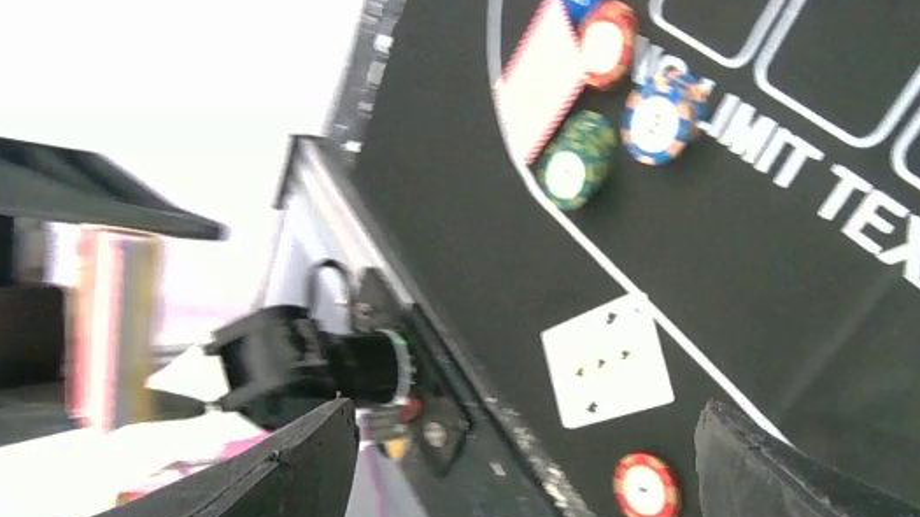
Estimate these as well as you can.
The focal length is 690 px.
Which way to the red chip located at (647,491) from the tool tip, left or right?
Right.

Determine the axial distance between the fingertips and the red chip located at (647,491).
9.2 centimetres.

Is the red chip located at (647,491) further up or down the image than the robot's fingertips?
Down.

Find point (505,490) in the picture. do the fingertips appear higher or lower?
Higher.

